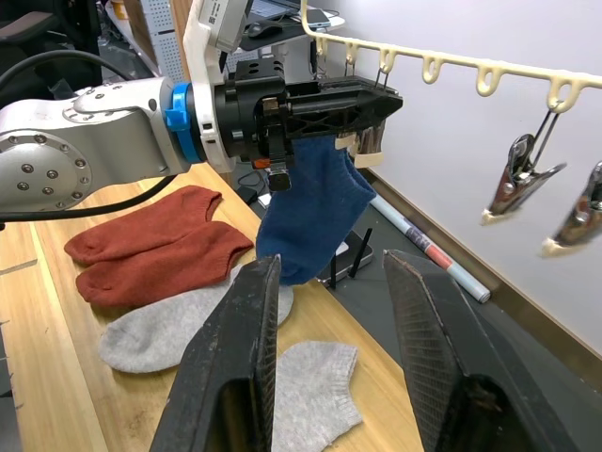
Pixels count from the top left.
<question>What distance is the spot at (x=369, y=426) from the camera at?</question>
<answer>About 12.8 inches</answer>
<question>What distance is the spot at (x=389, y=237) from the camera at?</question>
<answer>About 52.7 inches</answer>
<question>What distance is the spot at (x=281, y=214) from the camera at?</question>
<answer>About 14.3 inches</answer>
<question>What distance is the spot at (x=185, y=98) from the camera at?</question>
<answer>About 9.2 inches</answer>
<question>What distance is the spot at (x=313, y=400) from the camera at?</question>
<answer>About 13.2 inches</answer>
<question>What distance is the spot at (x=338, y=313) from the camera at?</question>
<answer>About 16.1 inches</answer>
